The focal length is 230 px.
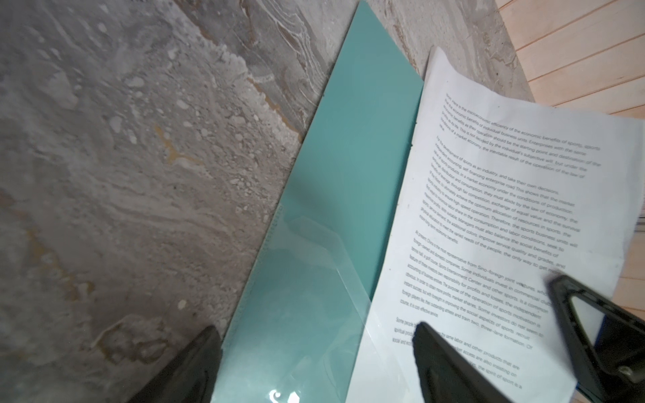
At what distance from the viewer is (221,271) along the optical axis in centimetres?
9.9

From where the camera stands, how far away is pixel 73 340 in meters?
0.074

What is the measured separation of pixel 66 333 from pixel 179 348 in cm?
3.5

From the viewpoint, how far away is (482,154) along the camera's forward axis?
21.3cm

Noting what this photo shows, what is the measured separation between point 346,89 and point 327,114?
2.4 centimetres

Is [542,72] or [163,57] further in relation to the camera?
[542,72]

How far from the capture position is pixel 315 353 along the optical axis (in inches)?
4.89

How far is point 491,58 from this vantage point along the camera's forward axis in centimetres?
28.4

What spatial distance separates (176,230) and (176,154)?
0.029 metres

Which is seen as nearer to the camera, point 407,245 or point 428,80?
point 407,245

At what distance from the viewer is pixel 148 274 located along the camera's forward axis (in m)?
0.085

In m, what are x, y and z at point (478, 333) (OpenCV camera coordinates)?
(0.129, 0.094, 0.179)

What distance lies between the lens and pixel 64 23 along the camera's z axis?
2.95 inches

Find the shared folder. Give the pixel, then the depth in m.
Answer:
(342,157), 0.140 m

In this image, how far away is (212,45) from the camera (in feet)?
0.329

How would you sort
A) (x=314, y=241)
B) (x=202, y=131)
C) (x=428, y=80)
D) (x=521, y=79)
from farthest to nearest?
1. (x=521, y=79)
2. (x=428, y=80)
3. (x=314, y=241)
4. (x=202, y=131)

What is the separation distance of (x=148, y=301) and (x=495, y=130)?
29.1cm

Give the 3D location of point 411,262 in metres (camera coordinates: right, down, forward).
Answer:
(0.072, 0.039, 0.171)
